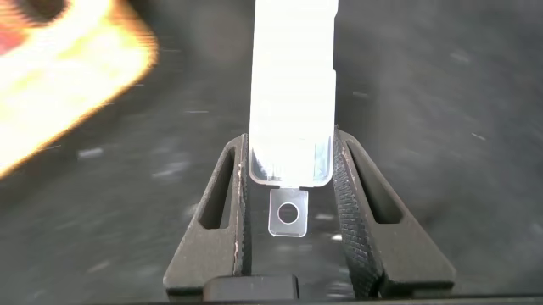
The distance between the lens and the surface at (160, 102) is 21 cm.
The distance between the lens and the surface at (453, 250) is 19 cm.
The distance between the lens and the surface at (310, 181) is 11 cm.
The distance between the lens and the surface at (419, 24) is 22 cm.
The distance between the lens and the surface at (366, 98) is 21 cm.
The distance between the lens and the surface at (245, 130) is 21 cm.
